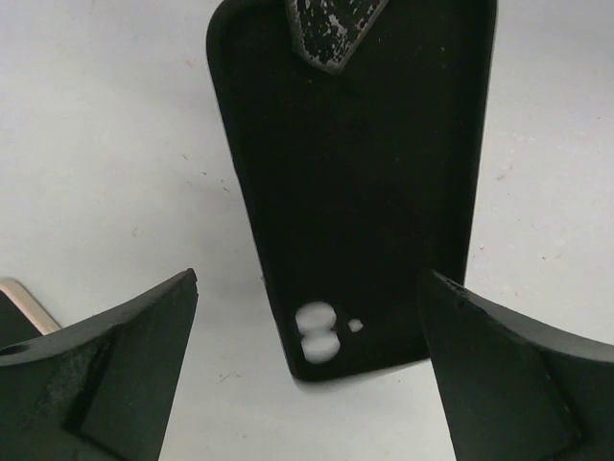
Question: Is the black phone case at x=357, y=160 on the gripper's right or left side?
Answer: right

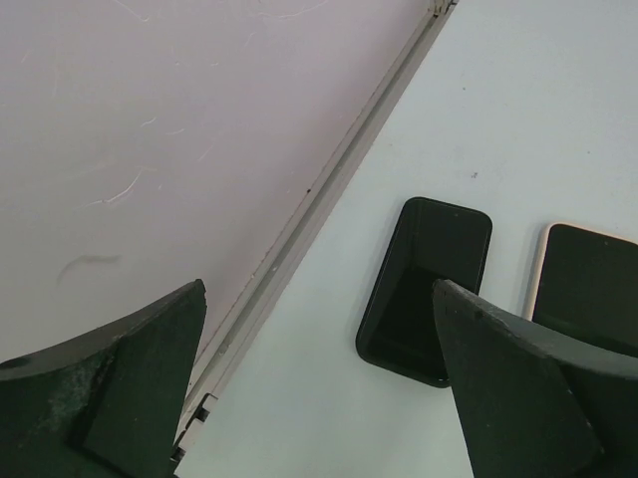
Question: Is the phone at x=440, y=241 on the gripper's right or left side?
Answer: right

